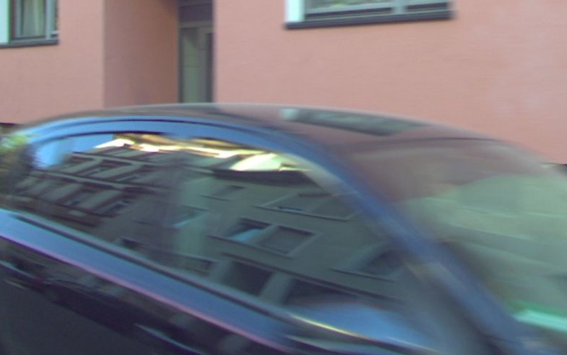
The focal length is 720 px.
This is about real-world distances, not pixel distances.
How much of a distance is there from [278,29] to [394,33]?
1.39 m

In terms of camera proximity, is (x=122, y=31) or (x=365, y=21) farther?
(x=122, y=31)

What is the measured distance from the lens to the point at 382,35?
6.46m

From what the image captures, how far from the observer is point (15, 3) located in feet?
37.1

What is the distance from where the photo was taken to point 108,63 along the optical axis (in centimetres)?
931

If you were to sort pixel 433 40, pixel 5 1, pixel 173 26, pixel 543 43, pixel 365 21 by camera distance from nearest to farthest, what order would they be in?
pixel 543 43
pixel 433 40
pixel 365 21
pixel 173 26
pixel 5 1

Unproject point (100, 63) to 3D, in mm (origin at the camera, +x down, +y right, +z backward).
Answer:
(-1452, -2396, -9354)

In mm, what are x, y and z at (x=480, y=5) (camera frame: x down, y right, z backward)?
(-1365, 1614, -5809)

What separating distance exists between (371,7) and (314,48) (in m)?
0.68

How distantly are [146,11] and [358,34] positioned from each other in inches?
161

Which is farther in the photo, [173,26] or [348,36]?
[173,26]

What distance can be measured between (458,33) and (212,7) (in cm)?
457

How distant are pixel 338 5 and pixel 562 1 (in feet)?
8.30

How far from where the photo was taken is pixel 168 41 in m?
10.00

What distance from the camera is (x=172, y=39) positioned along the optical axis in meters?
10.0

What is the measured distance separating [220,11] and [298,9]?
3.36 ft

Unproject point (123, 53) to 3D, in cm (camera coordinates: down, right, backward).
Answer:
(-160, -212, -946)

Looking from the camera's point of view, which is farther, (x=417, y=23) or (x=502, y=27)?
(x=417, y=23)

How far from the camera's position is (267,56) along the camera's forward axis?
739 centimetres

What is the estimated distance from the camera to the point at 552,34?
5464 mm

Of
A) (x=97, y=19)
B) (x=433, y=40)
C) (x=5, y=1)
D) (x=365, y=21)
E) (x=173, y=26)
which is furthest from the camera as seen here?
(x=5, y=1)

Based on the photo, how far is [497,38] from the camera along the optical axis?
5757 mm

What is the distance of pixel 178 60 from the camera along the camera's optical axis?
33.3 ft
